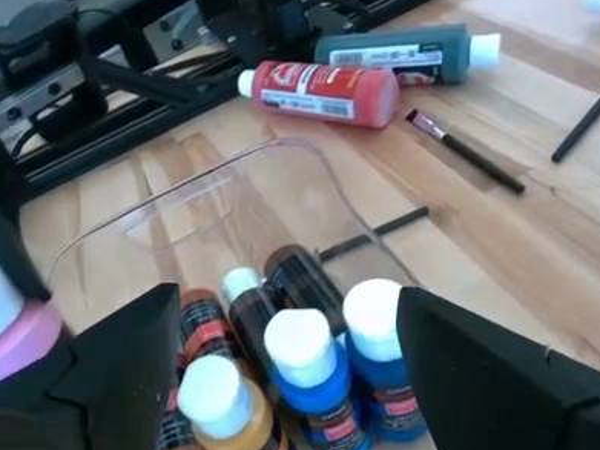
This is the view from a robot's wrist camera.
Prompt: From where this photo was taken, how far away is the surface at (x=341, y=215) (cm)? Roughly is fine.
Response: 39

Prompt: I'd like to know the distance between the surface at (x=250, y=146) and the surface at (x=131, y=354). I need it in cm. Roughly is fine.
Response: 42

Prompt: The surface at (x=447, y=211) and the surface at (x=172, y=83): which one is nearer to the camera?
Response: surface at (x=447, y=211)

Prompt: how far away is the surface at (x=333, y=131) from the camera in this shot
I need it in cm. Roughly is fine.
Response: 47

Prompt: Check if the surface at (x=408, y=352) is closer to camera than the surface at (x=131, y=354). (yes/no)
Response: No.

Prompt: Estimate the distance between the camera and the surface at (x=250, y=146). I need it in cm. Roughly is fine.
Response: 48

